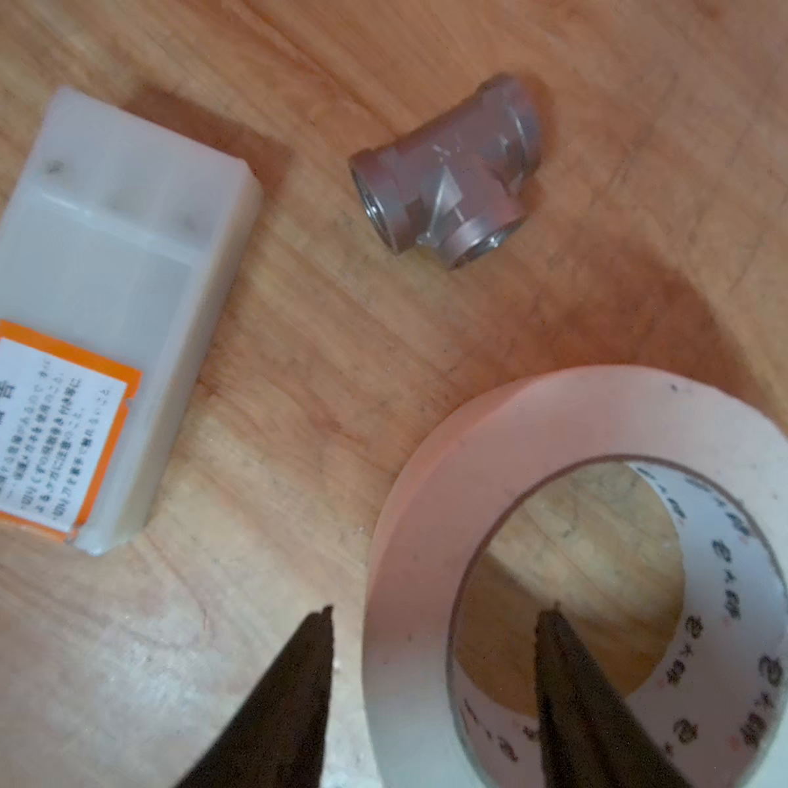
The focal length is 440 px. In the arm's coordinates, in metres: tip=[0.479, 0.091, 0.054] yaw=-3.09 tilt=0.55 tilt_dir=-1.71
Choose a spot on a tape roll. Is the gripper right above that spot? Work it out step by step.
Tape roll: at (609, 422)
Spot straight below the gripper: (426, 631)
Error right in the picture ≈ 0.041 m
Error up in the picture ≈ 0.042 m
Picture right, in the arm's axes = (cos(yaw), sin(yaw)) = (cos(-3.09), sin(-3.09)) = (-0.999, -0.052)
Picture up, in the arm's axes = (-sin(yaw), cos(yaw)) = (0.052, -0.999)
Move = error right · picture right + error up · picture up = 0.041 · (-0.999, -0.052) + 0.042 · (0.052, -0.999) = (-0.039, -0.044) m
New position = tip + move = (0.479, 0.091) + (-0.039, -0.044) = (0.440, 0.047) m
Length of the move = √((-0.039)² + (-0.044)²) = 0.059 m
Lined up (within 0.02 m)? 0.059 ≥ 0.02, so no
